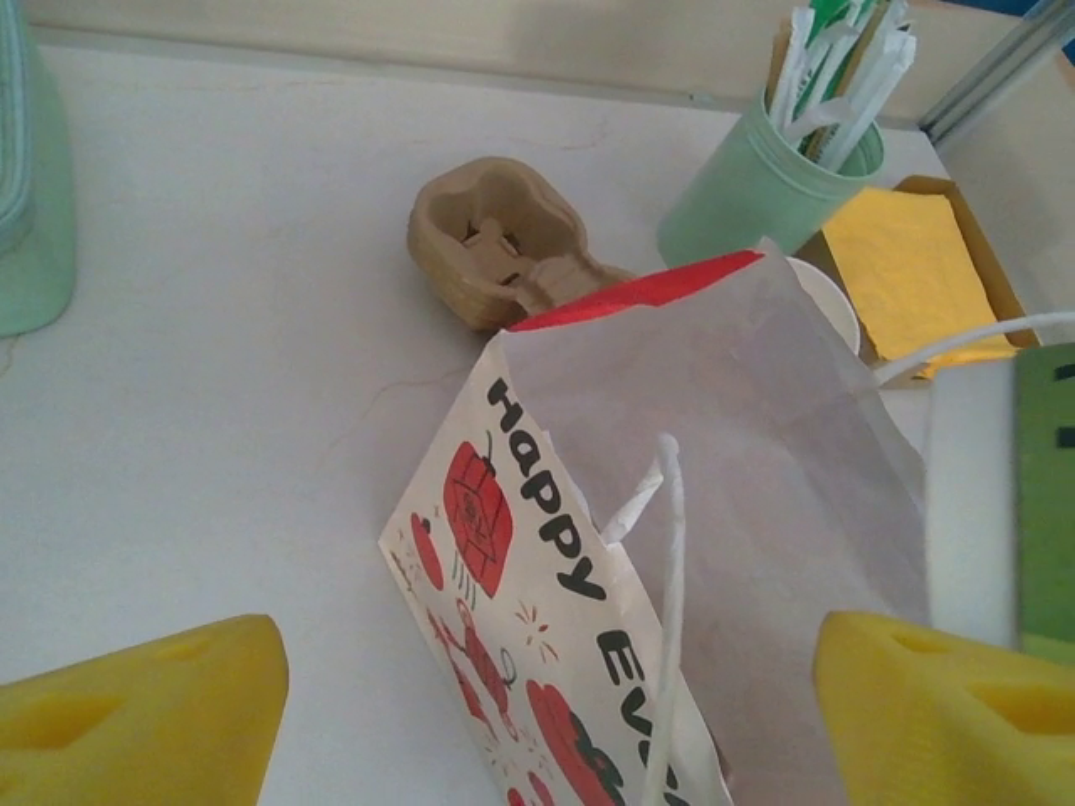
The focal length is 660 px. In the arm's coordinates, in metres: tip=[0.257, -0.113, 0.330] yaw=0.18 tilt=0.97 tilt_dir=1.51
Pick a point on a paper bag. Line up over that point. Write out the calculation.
Paper bag: pixel (588, 373)
Spot straight below the gripper: (362, 722)
Error right in the image ≈ 0.043 m
Error up in the image ≈ 0.097 m
Image right, in the arm's axes = (cos(yaw), sin(yaw)) = (cos(0.18), sin(0.18)) = (0.984, 0.179)
Image up, in the arm's axes = (-sin(yaw), cos(yaw)) = (-0.179, 0.984)
Move = error right × image right + error up × image up = 0.043 × (0.984, 0.179) + 0.097 × (-0.179, 0.984) = (0.025, 0.103) m
New position = tip + move = (0.257, -0.113) + (0.025, 0.103) = (0.282, -0.010) m
Length of the move = √(0.025² + 0.103²) = 0.106 m
Lined up already (within 0.02 m)? 0.106 ≥ 0.02, so no
